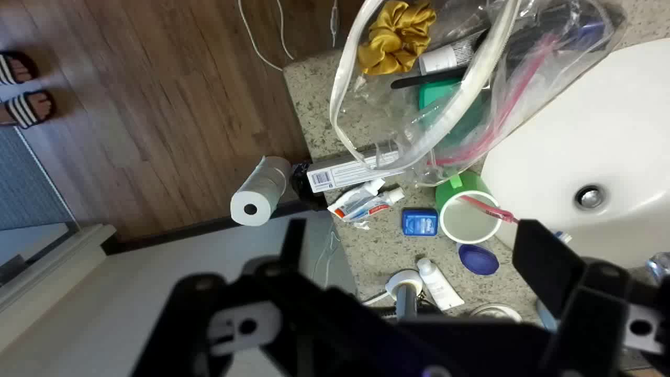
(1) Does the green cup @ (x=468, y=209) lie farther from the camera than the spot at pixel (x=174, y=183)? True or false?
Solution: false
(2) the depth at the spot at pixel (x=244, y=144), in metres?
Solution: 1.470 m
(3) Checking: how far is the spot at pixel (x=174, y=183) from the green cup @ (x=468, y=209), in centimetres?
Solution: 136.3 cm
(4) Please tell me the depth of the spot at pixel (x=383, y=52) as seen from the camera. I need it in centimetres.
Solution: 41.3 cm
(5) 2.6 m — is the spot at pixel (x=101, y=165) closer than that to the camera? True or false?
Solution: true
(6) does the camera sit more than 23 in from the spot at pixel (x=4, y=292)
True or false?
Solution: true
